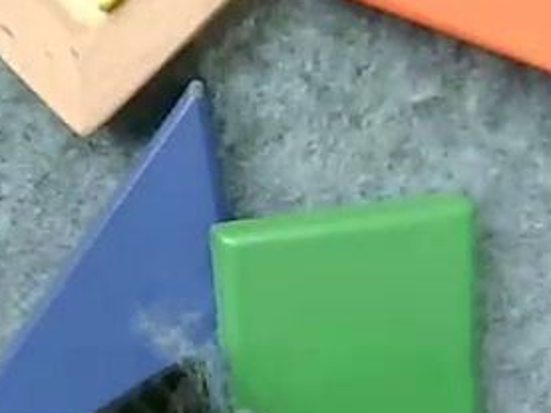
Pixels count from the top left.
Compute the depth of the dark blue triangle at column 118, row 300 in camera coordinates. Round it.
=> 5 inches
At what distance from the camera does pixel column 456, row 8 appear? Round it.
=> 4 inches
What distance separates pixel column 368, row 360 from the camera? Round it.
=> 5 inches
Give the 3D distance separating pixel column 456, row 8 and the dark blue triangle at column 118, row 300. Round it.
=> 2 inches
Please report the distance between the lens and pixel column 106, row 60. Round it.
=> 5 inches
